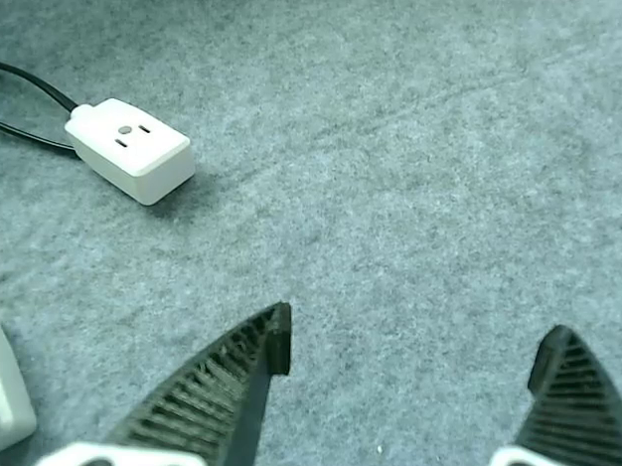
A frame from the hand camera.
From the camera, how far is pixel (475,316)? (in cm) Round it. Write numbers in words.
Seventeen centimetres
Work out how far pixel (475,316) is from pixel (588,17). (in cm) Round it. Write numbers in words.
Nineteen centimetres
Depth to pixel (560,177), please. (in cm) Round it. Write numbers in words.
Nineteen centimetres
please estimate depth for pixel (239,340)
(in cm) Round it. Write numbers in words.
Ten centimetres
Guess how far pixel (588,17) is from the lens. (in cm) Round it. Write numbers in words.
Twenty-four centimetres
